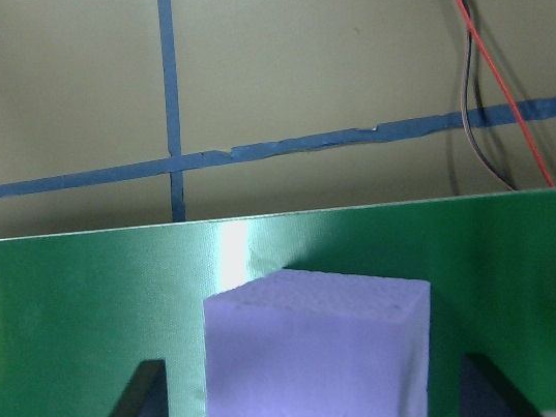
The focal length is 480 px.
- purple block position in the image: (313, 358)
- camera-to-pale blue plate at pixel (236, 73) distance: not found
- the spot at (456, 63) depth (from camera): 24.1 cm
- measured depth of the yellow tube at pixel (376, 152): not visible
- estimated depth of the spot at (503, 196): 16.9 cm
